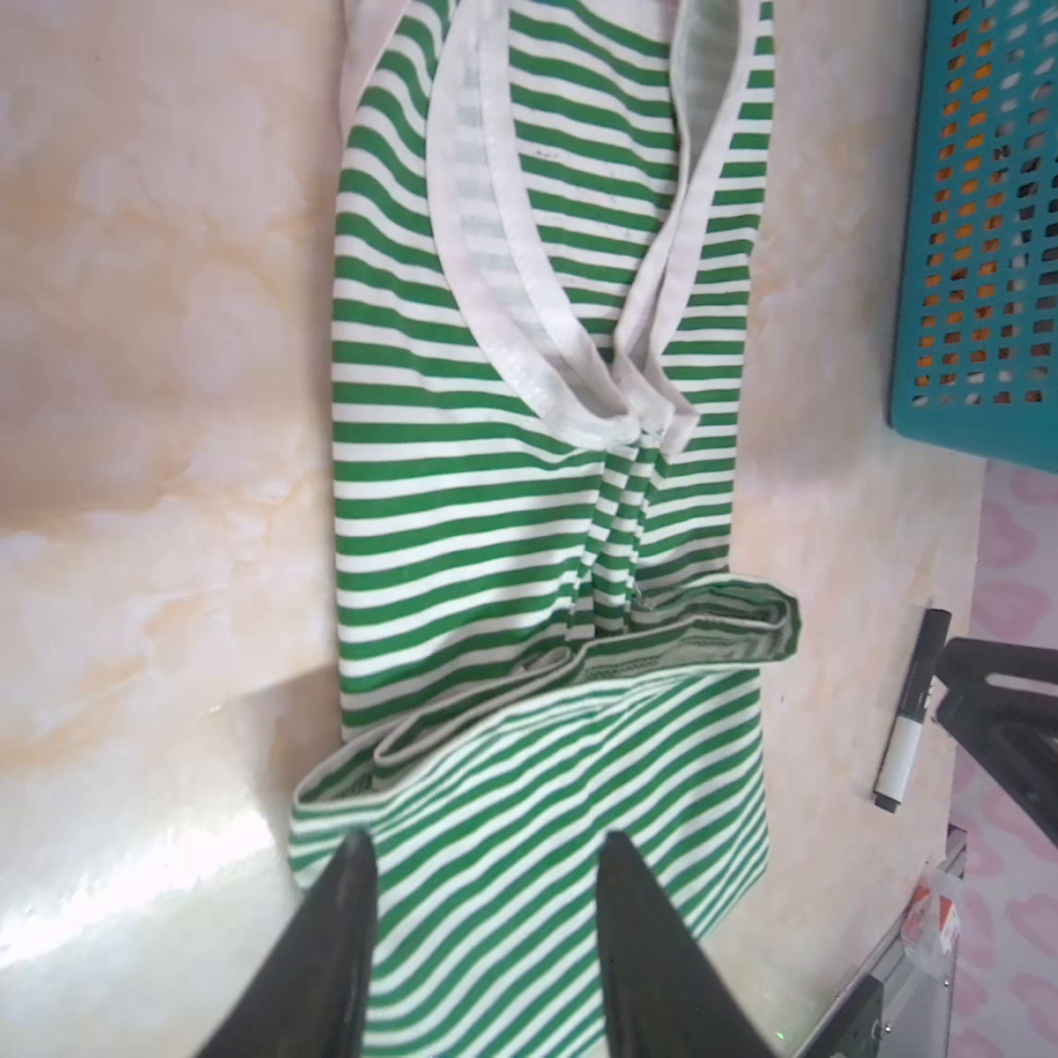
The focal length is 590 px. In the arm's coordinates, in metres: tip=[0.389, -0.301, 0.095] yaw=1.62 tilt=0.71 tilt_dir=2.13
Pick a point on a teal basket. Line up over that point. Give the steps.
Teal basket: pixel (1048, 78)
Where the gripper would land: (285, 685)
Offset right in the image: about 0.343 m
Offset up in the image: about 0.219 m
Image right, in the arm's axes = (cos(yaw), sin(yaw)) = (cos(1.62), sin(1.62)) = (-0.049, 0.999)
Image up, in the arm's axes = (-sin(yaw), cos(yaw)) = (-0.999, -0.049)
Move = offset right * image right + offset up * image up = 0.343 * (-0.049, 0.999) + 0.219 * (-0.999, -0.049) = (-0.236, 0.332) m
New position = tip + move = (0.389, -0.301) + (-0.236, 0.332) = (0.153, 0.031) m
Distance to move = sqrt((-0.236)^2 + 0.332^2) = 0.407 m
Lined up to begin with (within 0.02 m)? 0.407 >= 0.02, so no
